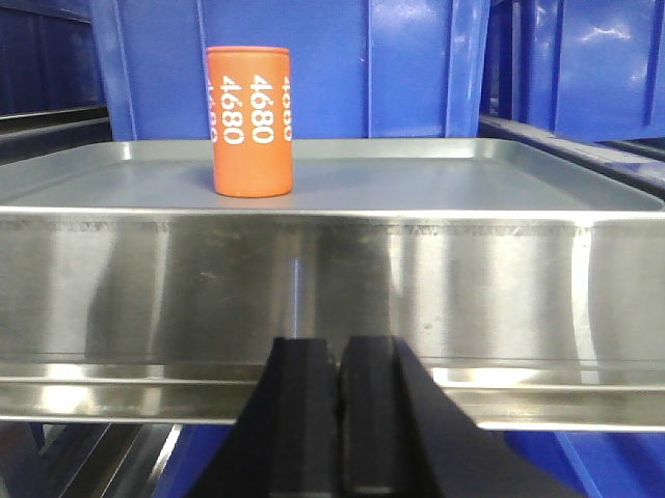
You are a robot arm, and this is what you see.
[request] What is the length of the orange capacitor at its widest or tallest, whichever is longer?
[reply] approximately 80mm
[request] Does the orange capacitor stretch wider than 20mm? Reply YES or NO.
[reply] YES
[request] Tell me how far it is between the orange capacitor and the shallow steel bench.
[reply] approximately 138mm
